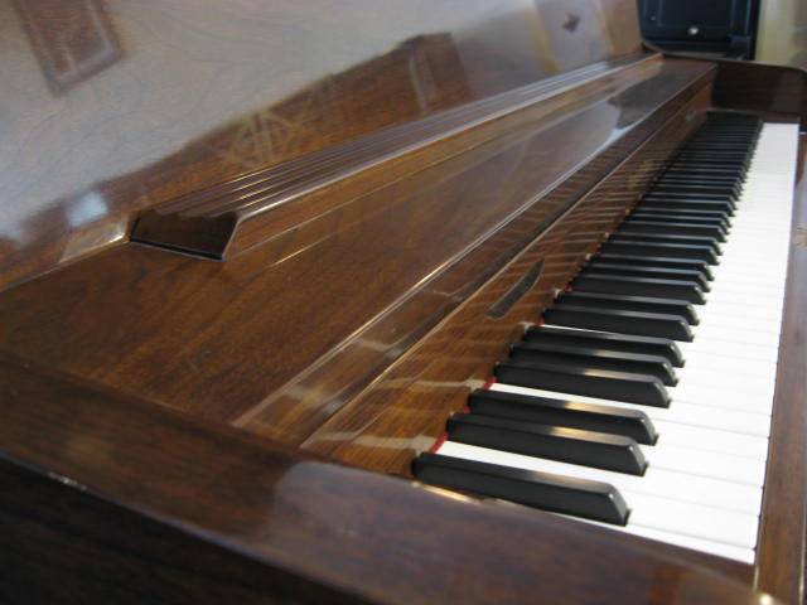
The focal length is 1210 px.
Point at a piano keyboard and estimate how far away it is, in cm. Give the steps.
Location: (651, 361)
Opposite edges: (564, 512), (787, 126)
Apparent size = √((787 - 564)² + (512 - 126)²) = 446 px
Physical size ≈ 55.0 cm
Depth = focal length · physical size / apparent size = 1210 · 55.0 / 446 = 149.2 cm
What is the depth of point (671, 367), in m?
1.51
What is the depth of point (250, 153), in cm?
150.0
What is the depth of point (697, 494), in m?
1.27
